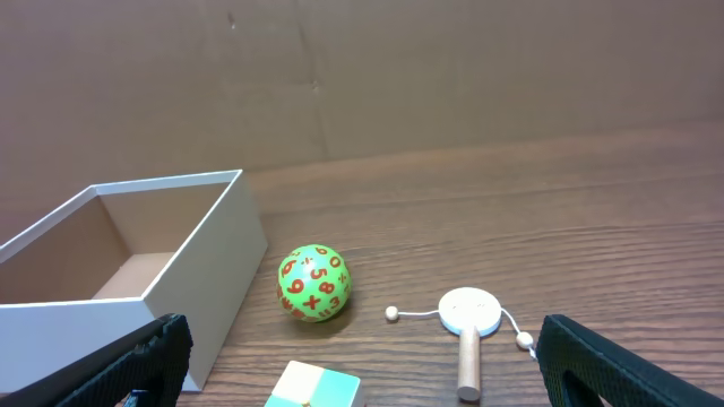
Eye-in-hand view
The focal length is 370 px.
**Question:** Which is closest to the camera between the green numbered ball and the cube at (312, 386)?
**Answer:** The cube

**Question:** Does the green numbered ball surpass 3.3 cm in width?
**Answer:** Yes

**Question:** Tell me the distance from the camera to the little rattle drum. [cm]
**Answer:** Roughly 30.5 cm

